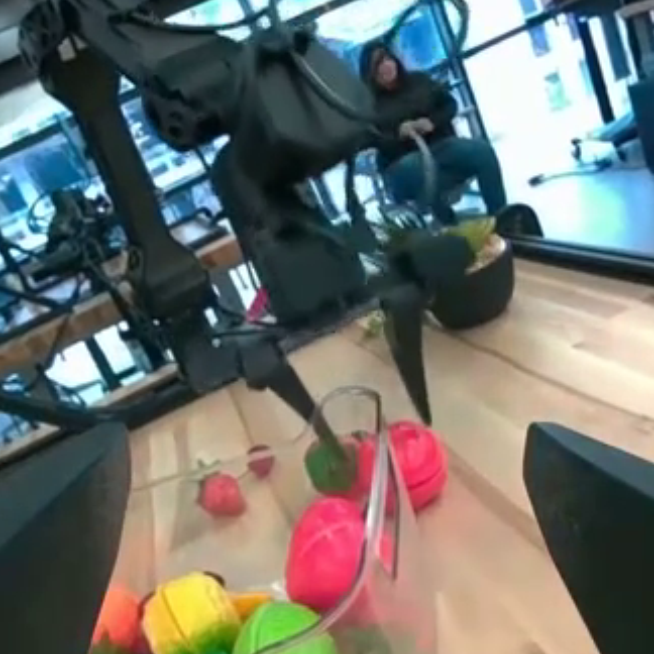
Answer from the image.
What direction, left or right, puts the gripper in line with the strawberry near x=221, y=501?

Left, that's it.

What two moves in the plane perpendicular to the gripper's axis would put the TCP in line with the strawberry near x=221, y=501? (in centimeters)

It's 5.7 centimeters to the left and 23.0 centimeters down in the gripper's frame.

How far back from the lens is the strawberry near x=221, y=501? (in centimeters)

I'd estimate 49.2 centimeters.

